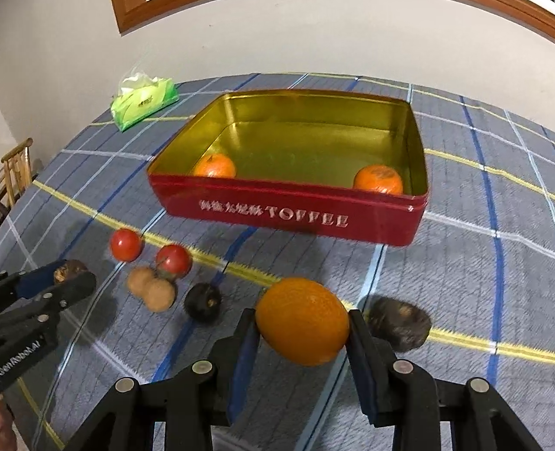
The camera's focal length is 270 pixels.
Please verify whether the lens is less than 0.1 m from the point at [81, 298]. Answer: No
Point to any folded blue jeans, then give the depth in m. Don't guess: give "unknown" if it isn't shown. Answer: unknown
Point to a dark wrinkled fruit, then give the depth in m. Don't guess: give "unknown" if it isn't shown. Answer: [400, 323], 0.126 m
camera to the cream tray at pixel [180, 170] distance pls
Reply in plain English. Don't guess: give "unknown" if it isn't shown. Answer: unknown
